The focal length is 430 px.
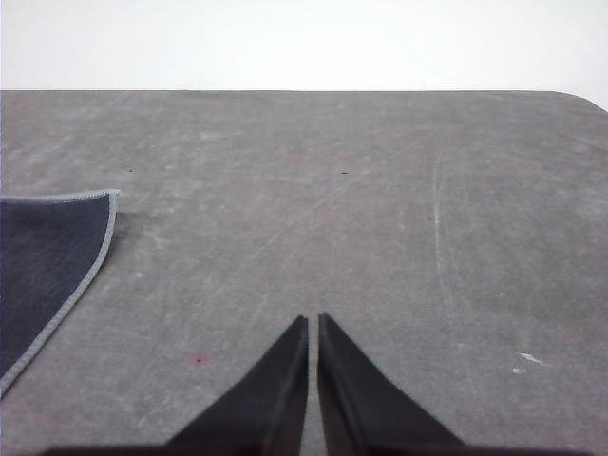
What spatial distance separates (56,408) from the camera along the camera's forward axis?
0.743 ft

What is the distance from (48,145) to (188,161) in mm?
181

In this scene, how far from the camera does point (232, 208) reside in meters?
0.395

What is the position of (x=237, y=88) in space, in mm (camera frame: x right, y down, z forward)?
(-120, -223, 696)

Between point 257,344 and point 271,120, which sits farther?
point 271,120

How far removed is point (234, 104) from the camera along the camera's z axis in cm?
64.6

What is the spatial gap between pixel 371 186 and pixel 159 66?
17.60 inches

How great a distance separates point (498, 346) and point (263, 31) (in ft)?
1.853

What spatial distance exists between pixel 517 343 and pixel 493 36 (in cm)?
53.3

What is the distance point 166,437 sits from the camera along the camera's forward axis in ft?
0.702

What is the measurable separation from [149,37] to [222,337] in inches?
22.28

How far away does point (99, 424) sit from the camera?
0.721 feet

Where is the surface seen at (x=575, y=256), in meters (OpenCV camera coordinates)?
(0.205, 0.023, 0.337)

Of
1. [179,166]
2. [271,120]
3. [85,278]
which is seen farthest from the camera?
[271,120]

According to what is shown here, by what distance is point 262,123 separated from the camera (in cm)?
57.6

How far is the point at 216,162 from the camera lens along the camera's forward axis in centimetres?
47.5

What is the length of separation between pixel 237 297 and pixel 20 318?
13.8 centimetres

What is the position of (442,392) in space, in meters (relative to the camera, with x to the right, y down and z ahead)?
(0.071, 0.091, 0.236)

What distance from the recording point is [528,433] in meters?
0.216

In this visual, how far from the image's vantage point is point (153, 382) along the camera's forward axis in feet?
0.788

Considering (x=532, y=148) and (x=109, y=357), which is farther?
(x=532, y=148)

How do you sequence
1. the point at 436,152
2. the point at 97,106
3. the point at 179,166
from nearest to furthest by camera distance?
the point at 179,166 → the point at 436,152 → the point at 97,106

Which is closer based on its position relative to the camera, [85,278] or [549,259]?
[85,278]
